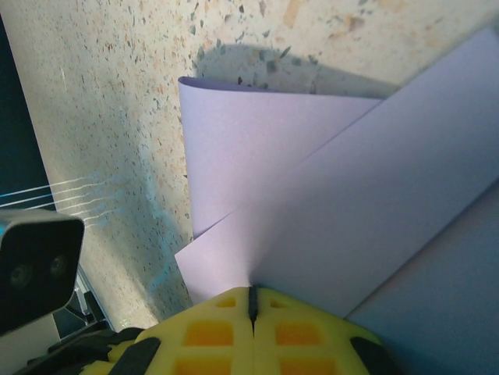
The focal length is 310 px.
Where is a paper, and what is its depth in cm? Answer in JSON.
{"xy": [338, 224], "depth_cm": 6.3}
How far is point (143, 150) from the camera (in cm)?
14.1
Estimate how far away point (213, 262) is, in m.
0.111
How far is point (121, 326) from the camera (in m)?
0.330
